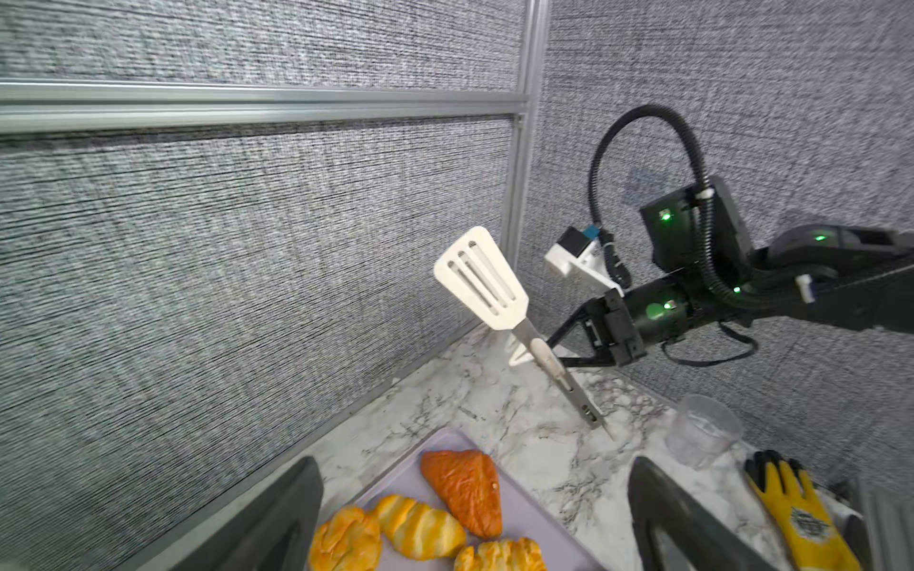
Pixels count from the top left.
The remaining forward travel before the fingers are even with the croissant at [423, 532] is 17.3 cm.
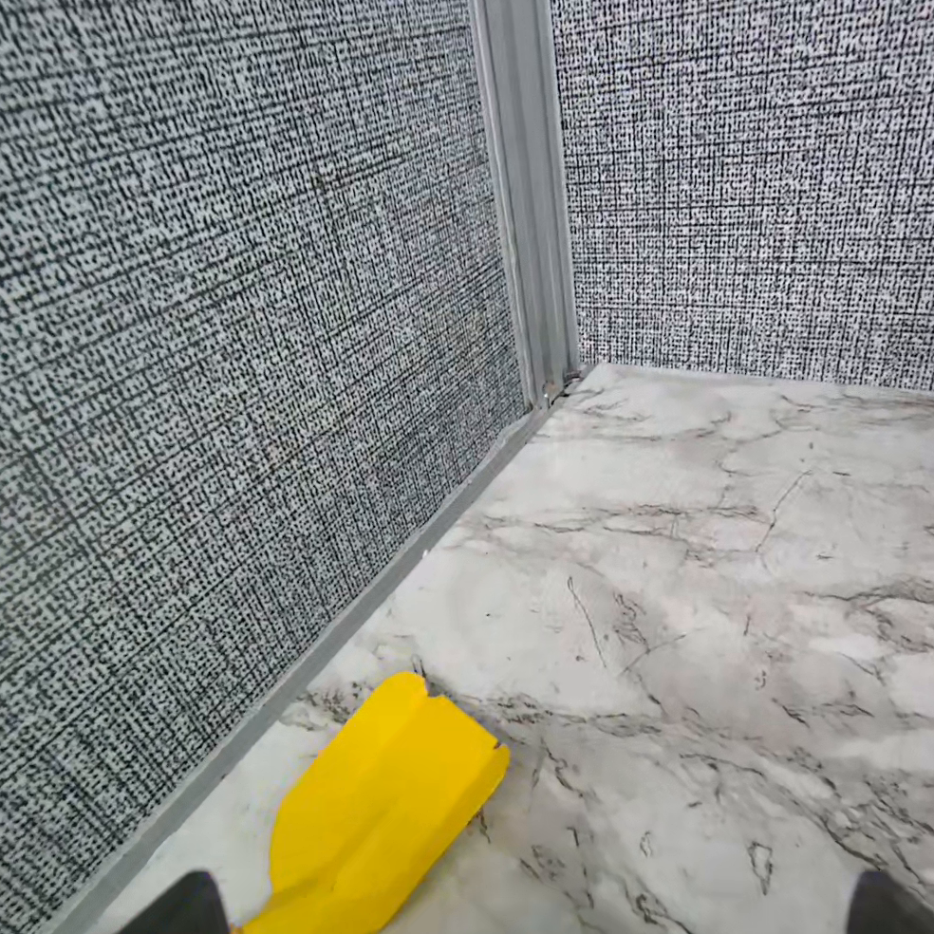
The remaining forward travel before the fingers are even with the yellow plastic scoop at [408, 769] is 11.8 cm.
